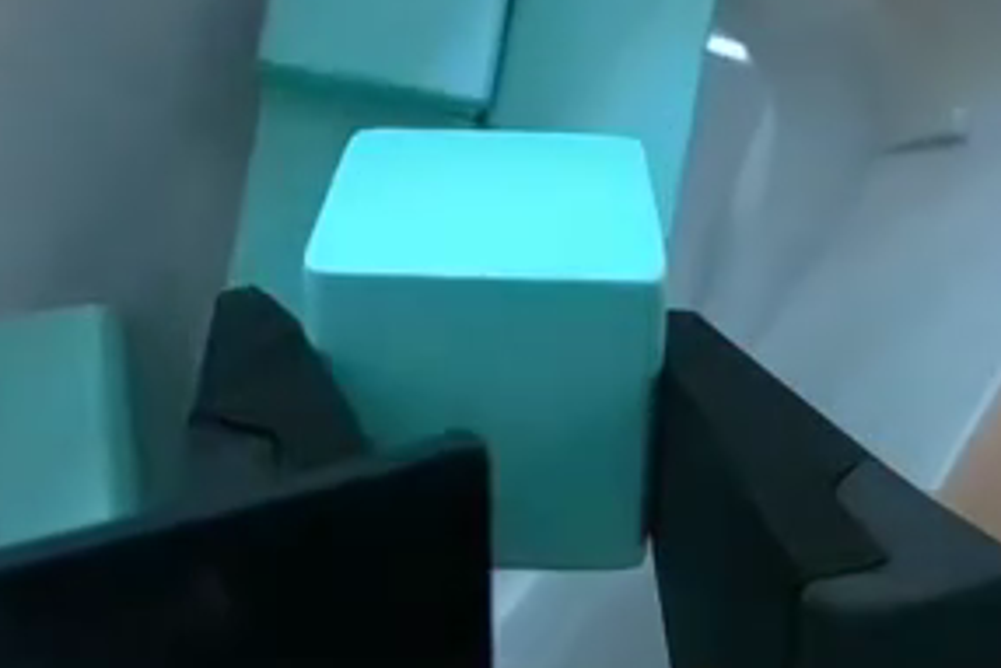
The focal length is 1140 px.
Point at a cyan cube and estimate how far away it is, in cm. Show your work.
Position in the image: (484, 327)
Edges: (320, 349), (659, 349)
Apparent size = 659 - 320 = 339 px
Actual size ≈ 2.8 cm
Distance from the camera = focal length * actual size / apparent size = 1140 * 2.8 / 339 = 9.4 cm
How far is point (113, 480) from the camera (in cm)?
13.3
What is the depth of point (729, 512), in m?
0.08
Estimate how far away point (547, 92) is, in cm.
16.0
